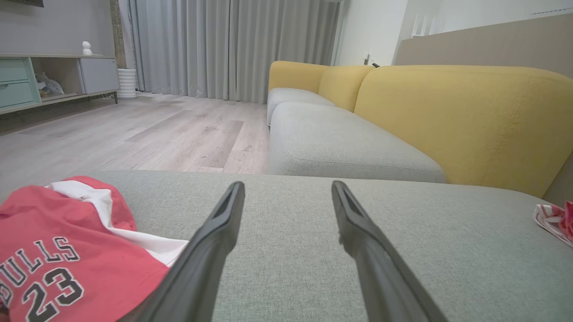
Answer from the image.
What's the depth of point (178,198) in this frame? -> 0.321 metres
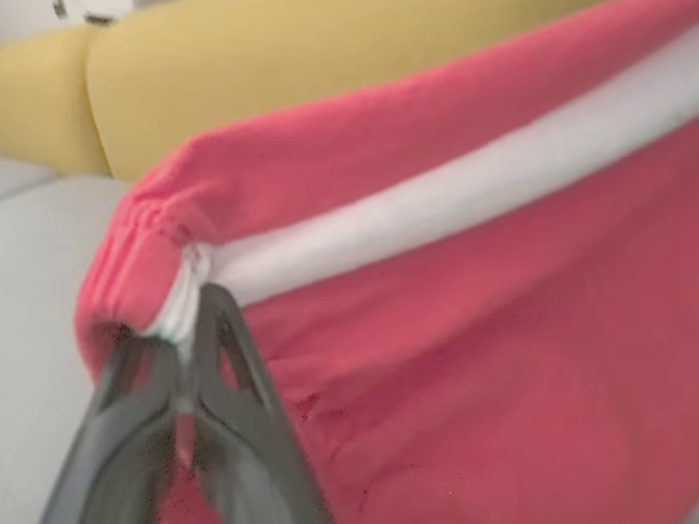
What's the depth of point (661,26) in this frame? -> 0.155 metres
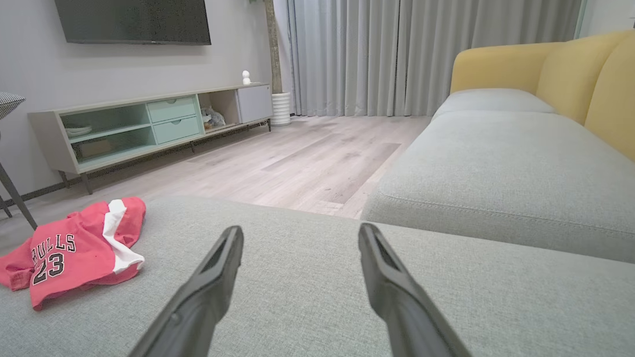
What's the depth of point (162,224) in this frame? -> 0.439 metres
